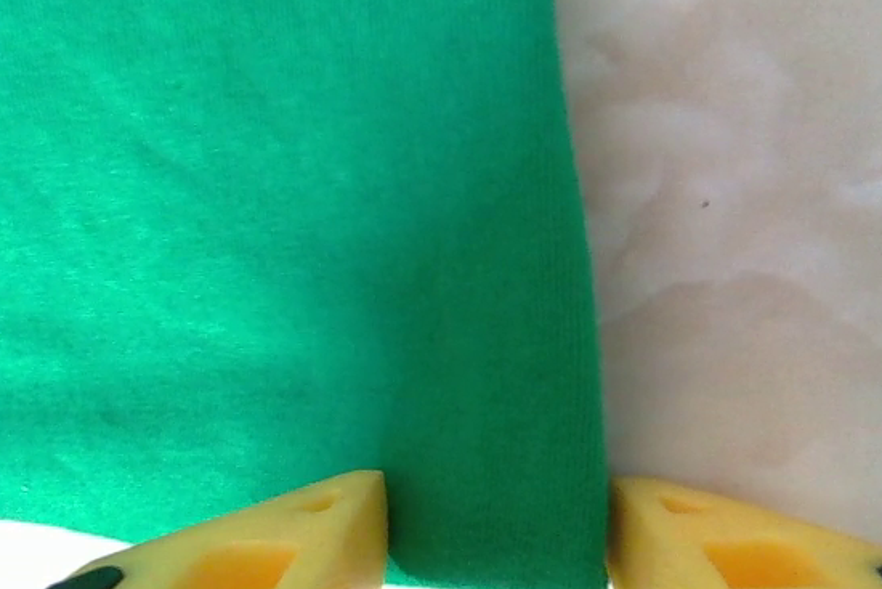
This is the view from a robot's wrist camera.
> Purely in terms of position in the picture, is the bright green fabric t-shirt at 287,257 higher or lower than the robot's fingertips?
Higher.
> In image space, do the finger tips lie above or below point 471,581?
Above.
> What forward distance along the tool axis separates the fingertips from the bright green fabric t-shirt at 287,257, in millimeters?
14 mm.
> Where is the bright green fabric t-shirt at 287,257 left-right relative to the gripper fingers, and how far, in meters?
0.031 m to the left.
